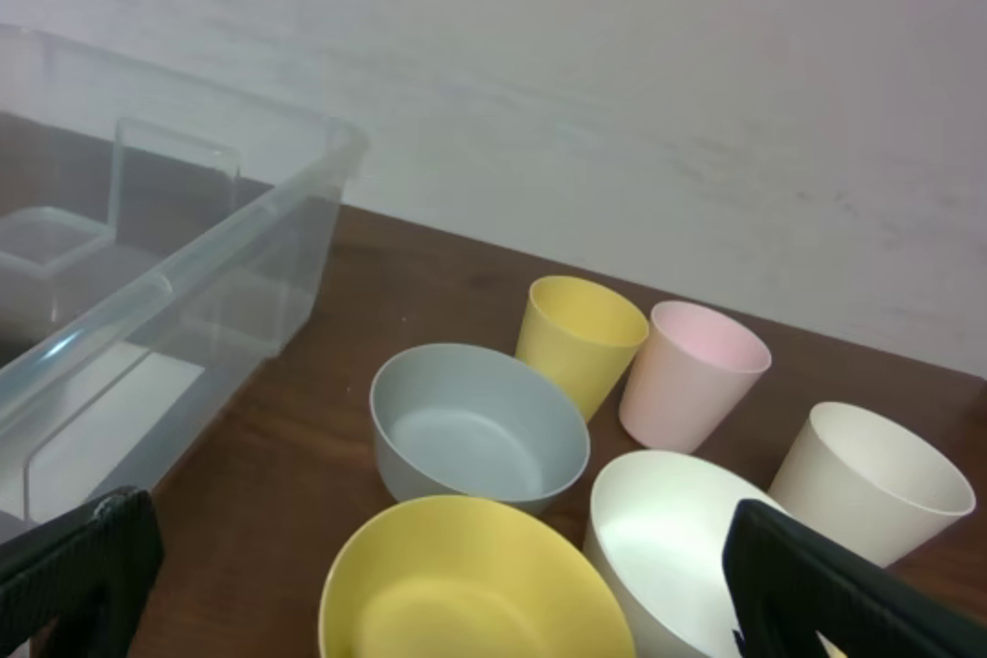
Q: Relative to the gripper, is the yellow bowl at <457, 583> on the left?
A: no
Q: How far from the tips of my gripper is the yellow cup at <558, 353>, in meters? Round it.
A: 0.26 meters
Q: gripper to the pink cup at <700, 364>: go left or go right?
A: right
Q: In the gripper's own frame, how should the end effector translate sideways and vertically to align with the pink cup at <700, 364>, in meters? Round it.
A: right 0.15 meters / down 0.09 meters
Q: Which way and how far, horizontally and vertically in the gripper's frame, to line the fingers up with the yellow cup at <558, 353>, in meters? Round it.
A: right 0.07 meters / down 0.09 meters
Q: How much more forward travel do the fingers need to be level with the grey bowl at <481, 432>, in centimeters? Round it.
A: 23 centimeters
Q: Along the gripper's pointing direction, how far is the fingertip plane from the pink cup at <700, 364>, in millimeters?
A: 232 millimeters
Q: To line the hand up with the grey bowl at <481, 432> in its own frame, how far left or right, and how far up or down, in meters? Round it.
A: right 0.03 meters / down 0.14 meters
